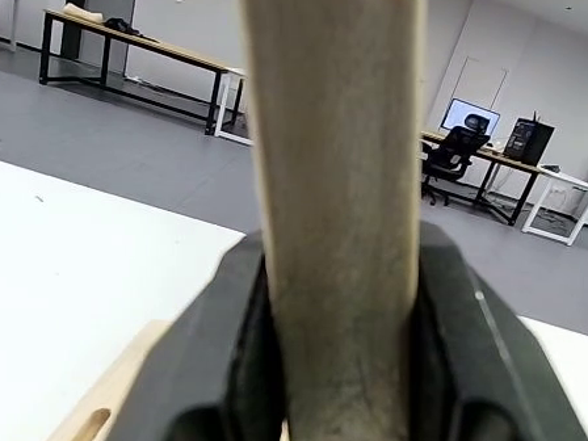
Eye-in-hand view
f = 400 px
the spot at pixel (381, 205) to the spot at pixel (257, 324) straight line (inches)	1.0
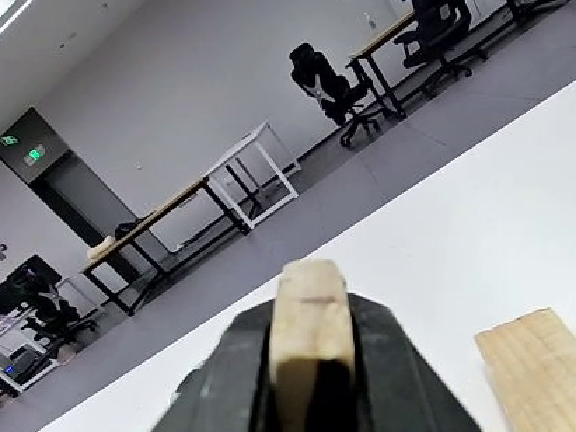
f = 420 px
the spot at pixel (496, 142) to the spot at pixel (531, 358) straight line (inches)	10.4
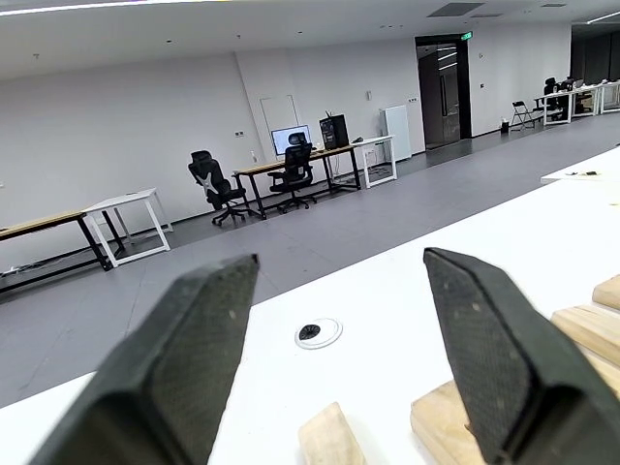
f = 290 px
the spot at pixel (585, 263) to the spot at pixel (189, 309) straight line (inches)	20.3
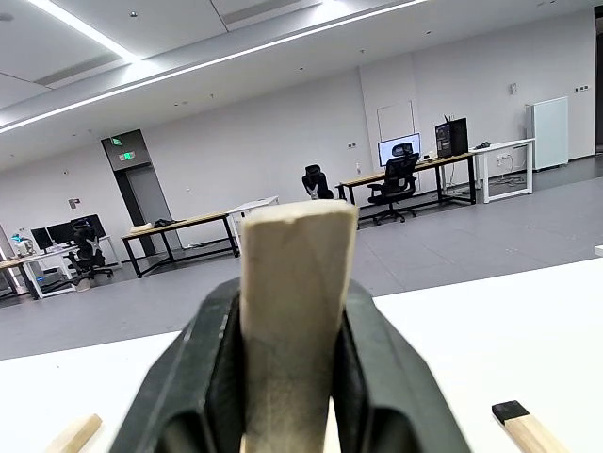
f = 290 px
the spot at pixel (505, 281) to the spot at pixel (284, 272) straight line (inches)	18.1
